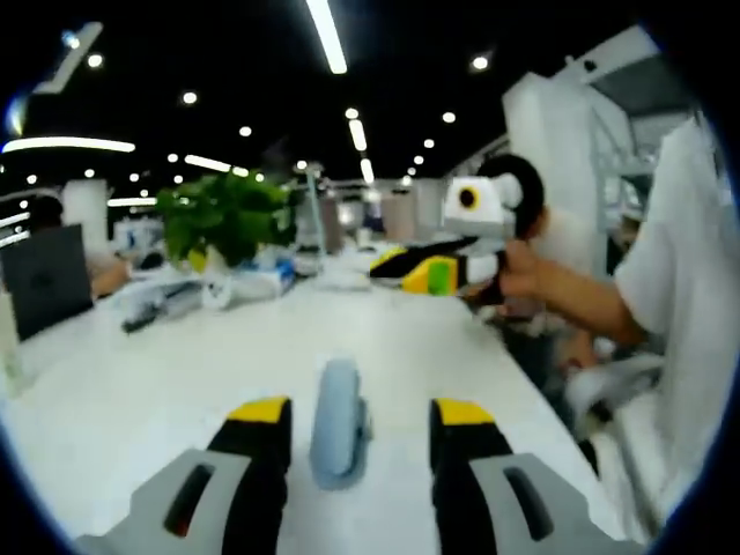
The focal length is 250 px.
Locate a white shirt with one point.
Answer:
(682, 289)

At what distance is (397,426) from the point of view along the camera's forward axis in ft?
0.493

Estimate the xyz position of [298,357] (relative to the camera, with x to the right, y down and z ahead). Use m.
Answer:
(-0.071, 0.074, 0.242)

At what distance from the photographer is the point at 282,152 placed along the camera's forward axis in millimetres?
1565

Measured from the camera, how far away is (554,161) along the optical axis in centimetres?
154.8

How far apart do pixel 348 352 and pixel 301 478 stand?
0.156 metres

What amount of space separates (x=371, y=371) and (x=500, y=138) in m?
4.853

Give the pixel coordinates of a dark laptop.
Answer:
[44, 278]

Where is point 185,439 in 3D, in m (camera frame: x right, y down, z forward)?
(-0.130, 0.110, 0.113)

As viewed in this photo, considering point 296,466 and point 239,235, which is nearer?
point 296,466

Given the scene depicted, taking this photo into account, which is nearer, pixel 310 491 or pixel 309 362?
pixel 310 491

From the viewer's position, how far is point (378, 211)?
20.352 feet

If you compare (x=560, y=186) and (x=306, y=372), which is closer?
(x=306, y=372)

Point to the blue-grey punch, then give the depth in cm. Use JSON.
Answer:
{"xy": [338, 426], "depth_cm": 10.2}

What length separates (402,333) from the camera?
29.8 cm

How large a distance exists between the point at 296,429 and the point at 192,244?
17.34 inches

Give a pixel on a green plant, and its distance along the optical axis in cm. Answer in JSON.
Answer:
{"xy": [220, 214], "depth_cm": 35.5}

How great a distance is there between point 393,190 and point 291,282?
19.912 ft

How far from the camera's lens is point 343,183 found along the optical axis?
5.942 m

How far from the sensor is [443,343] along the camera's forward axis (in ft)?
0.874

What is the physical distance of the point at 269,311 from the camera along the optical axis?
37.6 cm
